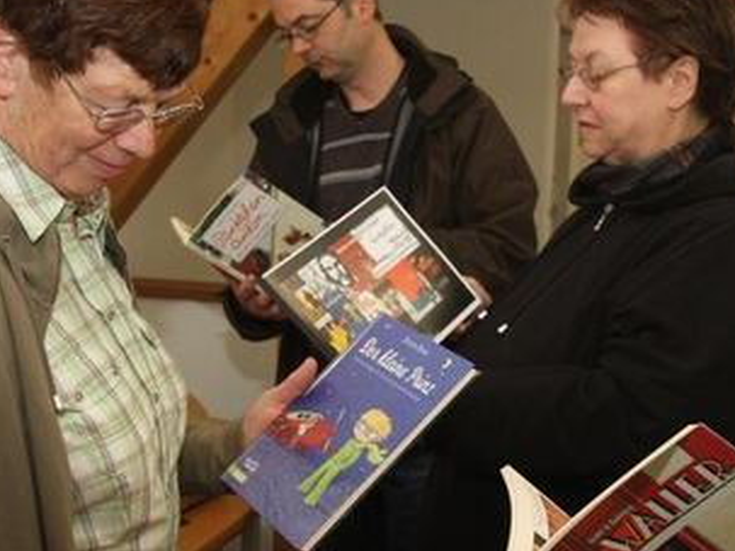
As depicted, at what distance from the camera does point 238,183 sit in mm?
2690

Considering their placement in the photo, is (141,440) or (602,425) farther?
(602,425)

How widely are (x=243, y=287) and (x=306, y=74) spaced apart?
0.62 meters

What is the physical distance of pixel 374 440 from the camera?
5.40ft

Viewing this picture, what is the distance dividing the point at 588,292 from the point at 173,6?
80 cm

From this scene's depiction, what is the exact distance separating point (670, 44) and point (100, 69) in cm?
92

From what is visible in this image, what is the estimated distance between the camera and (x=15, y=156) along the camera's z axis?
129 centimetres

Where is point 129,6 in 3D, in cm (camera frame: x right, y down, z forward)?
(-23, -26, 125)

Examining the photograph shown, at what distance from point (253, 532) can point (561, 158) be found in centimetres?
694

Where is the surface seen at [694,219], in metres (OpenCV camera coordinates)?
(0.46, -0.08, 1.76)

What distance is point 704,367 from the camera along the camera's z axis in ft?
5.52

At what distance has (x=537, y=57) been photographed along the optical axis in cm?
859

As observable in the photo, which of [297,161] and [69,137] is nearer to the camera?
[69,137]

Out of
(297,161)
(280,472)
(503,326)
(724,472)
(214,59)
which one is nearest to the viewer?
(724,472)

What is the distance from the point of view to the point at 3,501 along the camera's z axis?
120 centimetres

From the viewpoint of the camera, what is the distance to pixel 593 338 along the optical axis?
1.83 meters

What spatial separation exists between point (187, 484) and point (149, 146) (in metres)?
0.59

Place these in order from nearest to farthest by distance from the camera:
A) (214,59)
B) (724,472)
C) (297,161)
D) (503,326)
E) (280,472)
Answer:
(724,472) < (280,472) < (503,326) < (297,161) < (214,59)

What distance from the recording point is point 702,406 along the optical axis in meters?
1.70

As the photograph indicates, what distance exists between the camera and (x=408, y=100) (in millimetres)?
2927

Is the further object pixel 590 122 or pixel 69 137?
pixel 590 122

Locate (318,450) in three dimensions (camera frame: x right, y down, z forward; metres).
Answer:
(-0.06, 0.22, 1.64)

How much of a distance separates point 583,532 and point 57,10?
680 mm
